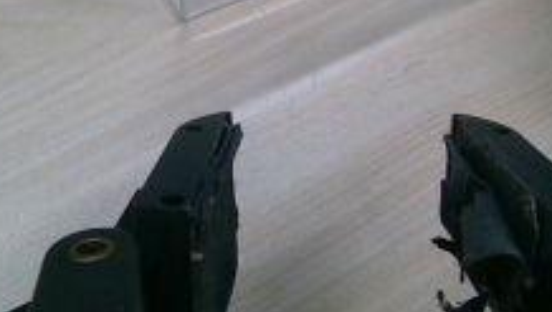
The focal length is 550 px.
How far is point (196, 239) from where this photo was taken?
0.249 ft

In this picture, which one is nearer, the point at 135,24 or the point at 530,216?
the point at 530,216

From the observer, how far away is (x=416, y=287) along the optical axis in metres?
0.139

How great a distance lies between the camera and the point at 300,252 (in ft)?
0.459

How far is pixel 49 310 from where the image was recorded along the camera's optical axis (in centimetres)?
6.2

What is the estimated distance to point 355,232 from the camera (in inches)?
5.67

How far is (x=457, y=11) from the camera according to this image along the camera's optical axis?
0.182 m

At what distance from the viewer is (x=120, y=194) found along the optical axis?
0.142m

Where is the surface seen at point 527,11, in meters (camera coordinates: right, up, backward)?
(0.088, 0.050, -0.186)

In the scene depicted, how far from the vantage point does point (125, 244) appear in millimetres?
72

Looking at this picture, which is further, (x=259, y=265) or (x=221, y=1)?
(x=221, y=1)

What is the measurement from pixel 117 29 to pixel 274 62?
0.158 ft

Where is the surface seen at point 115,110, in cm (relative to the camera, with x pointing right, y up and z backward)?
(-4.4, 1.3, -15.3)

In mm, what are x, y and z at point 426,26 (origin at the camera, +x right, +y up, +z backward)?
(50, 43, -178)

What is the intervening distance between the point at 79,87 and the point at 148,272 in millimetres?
94

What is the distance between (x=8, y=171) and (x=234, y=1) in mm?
82

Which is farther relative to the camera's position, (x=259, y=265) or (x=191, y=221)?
(x=259, y=265)

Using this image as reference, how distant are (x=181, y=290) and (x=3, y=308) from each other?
72 millimetres

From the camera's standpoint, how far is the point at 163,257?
7.6cm

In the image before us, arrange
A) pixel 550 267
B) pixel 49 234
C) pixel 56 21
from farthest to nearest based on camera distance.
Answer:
pixel 56 21 > pixel 49 234 > pixel 550 267

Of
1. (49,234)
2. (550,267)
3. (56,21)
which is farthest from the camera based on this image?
(56,21)

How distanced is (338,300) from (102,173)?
6.8 centimetres

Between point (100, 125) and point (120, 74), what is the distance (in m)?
0.017
